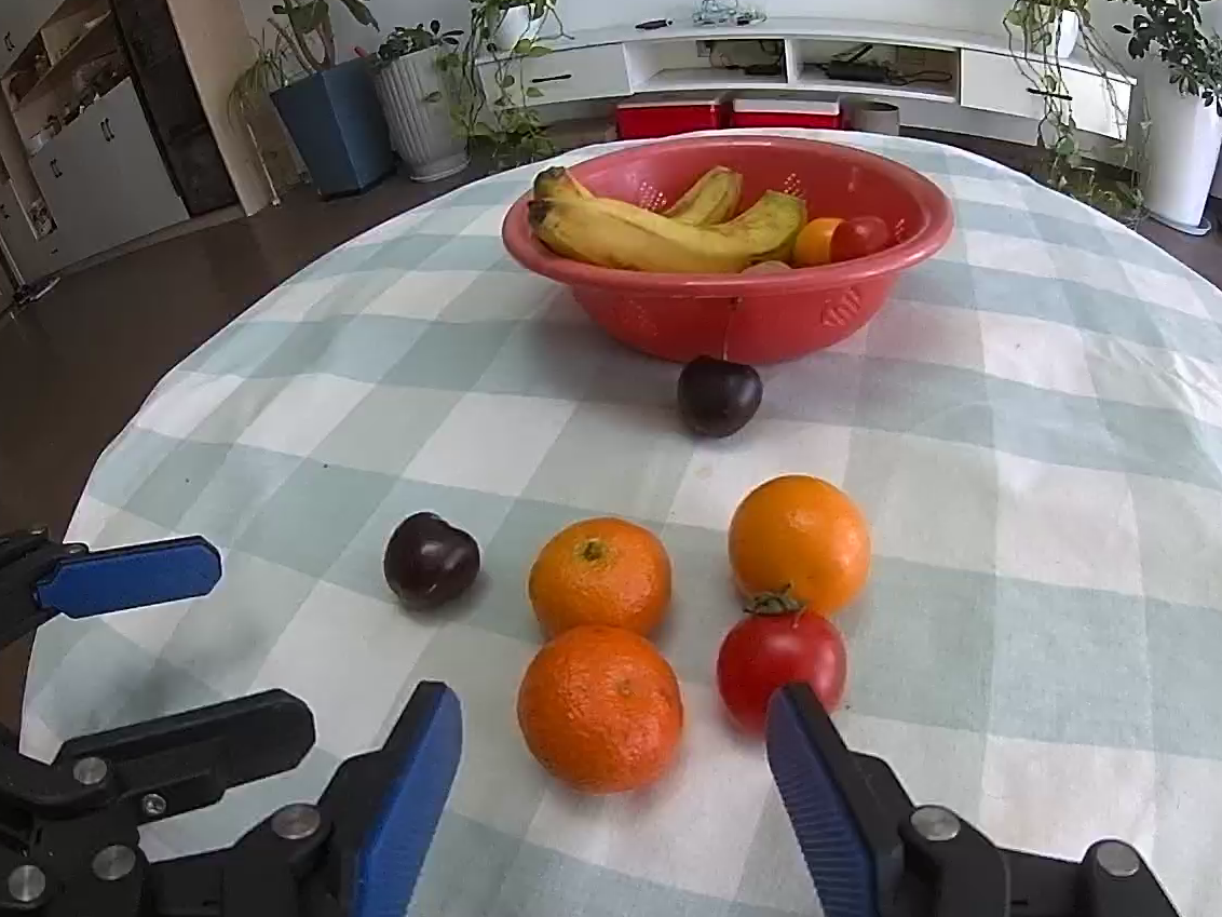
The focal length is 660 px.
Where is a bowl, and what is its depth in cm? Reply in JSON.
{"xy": [789, 314], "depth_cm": 21.6}
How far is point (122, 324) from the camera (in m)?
2.022
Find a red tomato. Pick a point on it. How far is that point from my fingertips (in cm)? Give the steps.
Where the fingertips would meet: at (615, 708), depth ≈ 12.9 cm
Red tomato: at (796, 646), depth ≈ 14.4 cm
Ahead = object depth - fingertip depth = 14.4 - 12.9 = 1.5 cm
Right of the fingertips ≈ 4.1 cm
Down from the fingertips ≈ -0.9 cm
Total distance = √(ahead² + right² + down²) = √(1.5² + 4.1² + (-0.9)²) = 4.5 cm
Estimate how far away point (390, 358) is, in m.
0.311
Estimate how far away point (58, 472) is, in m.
1.389
